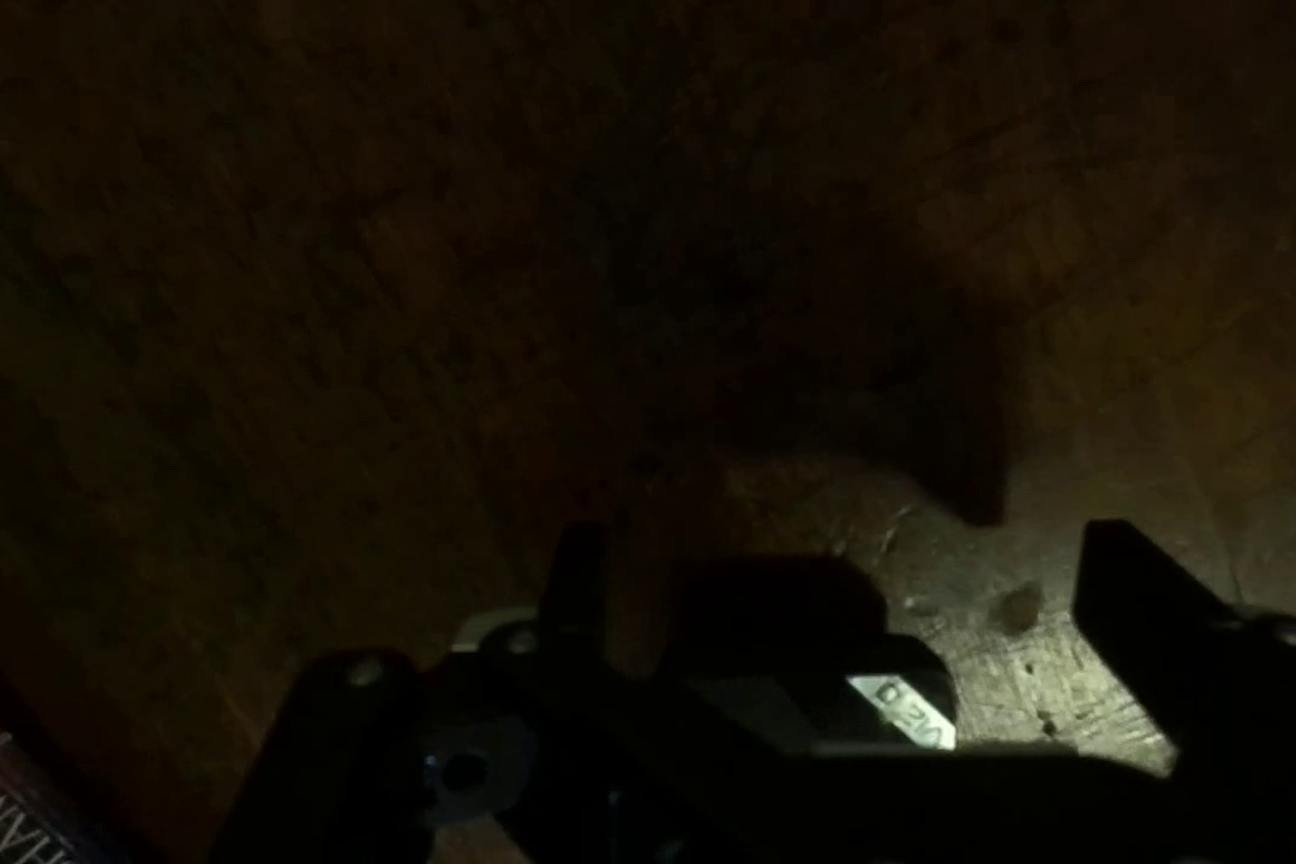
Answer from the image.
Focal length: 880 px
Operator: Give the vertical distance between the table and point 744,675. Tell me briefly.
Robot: Relative to the table, the height of point 744,675 is 26 millimeters.
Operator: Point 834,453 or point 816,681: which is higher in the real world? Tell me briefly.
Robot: Of point 834,453 and point 816,681, point 816,681 is higher.
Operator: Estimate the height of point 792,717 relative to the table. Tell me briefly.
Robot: Point 792,717 is 28 millimeters above the table.
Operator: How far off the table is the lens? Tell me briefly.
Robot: The lens's height over the table is 171 millimeters.
